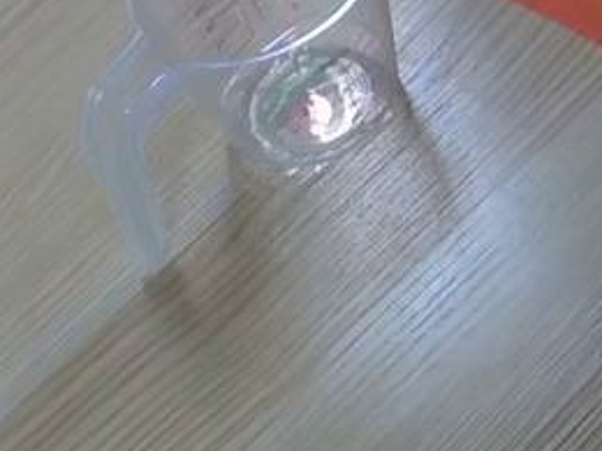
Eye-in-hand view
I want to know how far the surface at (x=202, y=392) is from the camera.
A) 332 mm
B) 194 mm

A

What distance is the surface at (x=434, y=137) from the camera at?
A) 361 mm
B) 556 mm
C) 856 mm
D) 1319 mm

A

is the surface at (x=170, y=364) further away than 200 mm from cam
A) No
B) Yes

B

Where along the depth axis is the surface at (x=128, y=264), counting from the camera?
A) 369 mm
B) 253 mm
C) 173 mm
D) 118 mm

A

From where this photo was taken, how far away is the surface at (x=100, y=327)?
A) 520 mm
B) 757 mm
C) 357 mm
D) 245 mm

C

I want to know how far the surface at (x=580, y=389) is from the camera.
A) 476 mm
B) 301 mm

B

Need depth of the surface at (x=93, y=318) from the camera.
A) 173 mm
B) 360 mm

B

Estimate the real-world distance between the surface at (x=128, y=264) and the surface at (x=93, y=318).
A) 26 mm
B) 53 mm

A

